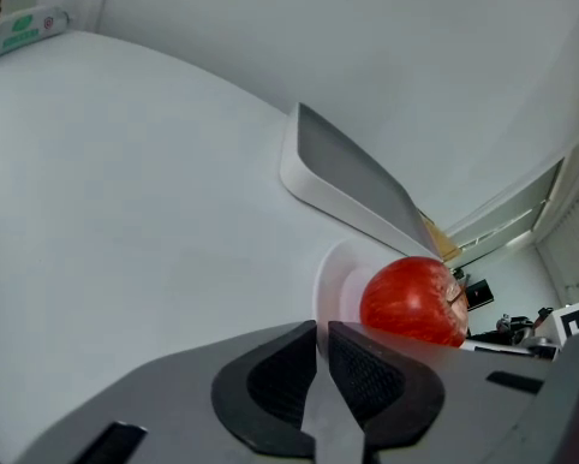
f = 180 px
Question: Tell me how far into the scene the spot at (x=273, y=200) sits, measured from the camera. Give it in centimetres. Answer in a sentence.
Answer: From the viewpoint of this photo, the spot at (x=273, y=200) is 17.3 centimeters away.

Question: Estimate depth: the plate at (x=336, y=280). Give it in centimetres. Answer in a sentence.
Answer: The plate at (x=336, y=280) appears at a camera distance of 14.4 centimeters.

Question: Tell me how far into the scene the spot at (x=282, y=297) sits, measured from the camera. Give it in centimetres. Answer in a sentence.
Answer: The estimated depth of the spot at (x=282, y=297) from the camera is 12.3 centimeters.

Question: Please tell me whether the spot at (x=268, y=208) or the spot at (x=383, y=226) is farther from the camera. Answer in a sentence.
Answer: Ranking the spot at (x=268, y=208) and the spot at (x=383, y=226) by depth, the farther comes out as the spot at (x=383, y=226).

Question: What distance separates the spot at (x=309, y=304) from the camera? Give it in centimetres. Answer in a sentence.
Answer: The spot at (x=309, y=304) sits 13.5 centimeters from the camera.

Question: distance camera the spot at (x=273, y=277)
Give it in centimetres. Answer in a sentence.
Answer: The z-distance from the camera to the spot at (x=273, y=277) is 12.8 centimeters.

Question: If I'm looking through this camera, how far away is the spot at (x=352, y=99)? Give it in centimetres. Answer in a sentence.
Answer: The spot at (x=352, y=99) has a depth from the camera of 41.8 centimeters.

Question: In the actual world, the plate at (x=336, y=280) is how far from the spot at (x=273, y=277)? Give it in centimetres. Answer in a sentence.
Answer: The estimated distance from the spot at (x=273, y=277) to the plate at (x=336, y=280) is 5.4 centimeters.

